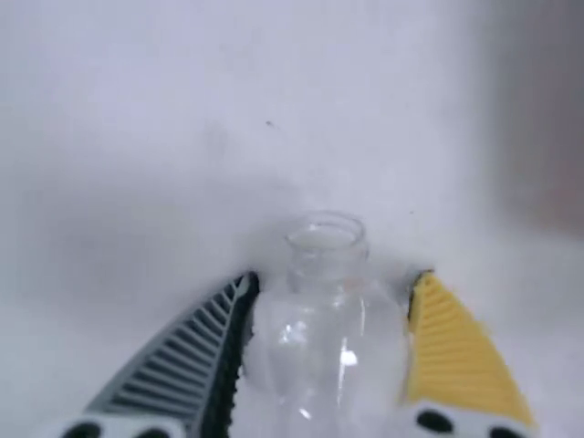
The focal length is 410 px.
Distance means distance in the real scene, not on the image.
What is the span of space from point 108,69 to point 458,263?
0.100m

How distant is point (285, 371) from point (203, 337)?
0.088 feet

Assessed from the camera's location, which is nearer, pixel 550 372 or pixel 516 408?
pixel 516 408

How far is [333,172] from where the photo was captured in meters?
0.102

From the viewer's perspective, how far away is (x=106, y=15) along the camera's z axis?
8.6 cm

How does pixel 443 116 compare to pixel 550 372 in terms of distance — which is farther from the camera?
pixel 550 372

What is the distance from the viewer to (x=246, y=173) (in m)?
0.101

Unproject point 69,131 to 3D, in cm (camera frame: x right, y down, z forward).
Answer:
(-5.2, -2.1, 9.6)

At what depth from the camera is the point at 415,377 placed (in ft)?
0.350

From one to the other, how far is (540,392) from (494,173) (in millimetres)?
86

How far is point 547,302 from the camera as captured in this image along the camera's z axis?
121mm

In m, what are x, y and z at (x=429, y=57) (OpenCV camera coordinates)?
(0.029, -0.035, 0.090)

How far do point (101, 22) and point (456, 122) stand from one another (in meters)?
0.081

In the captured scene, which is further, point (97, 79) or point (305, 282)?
point (305, 282)

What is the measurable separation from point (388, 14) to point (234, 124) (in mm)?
40

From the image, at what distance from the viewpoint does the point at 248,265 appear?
0.119m

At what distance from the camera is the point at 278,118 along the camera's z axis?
95 millimetres

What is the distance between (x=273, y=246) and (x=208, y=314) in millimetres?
29

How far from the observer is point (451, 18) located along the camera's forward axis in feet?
0.283

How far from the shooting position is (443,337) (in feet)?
0.386

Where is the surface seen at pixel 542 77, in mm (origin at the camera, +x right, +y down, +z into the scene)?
(55, -32, 92)
